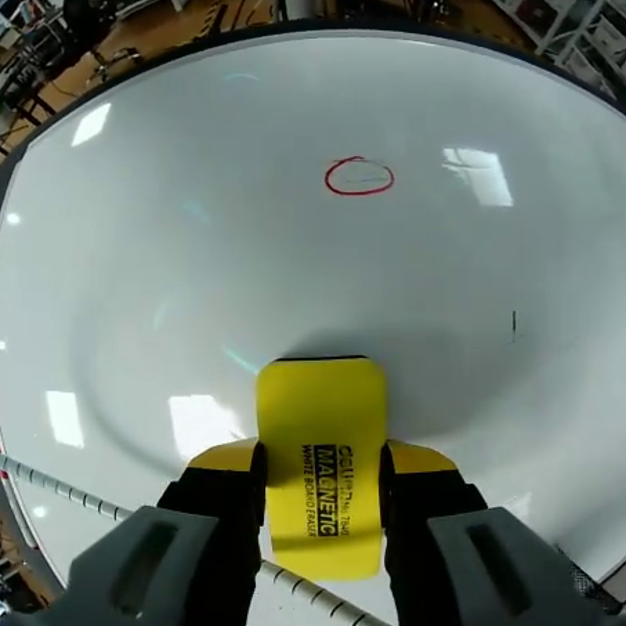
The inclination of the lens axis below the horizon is 83 deg.
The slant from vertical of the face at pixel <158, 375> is 90 deg.
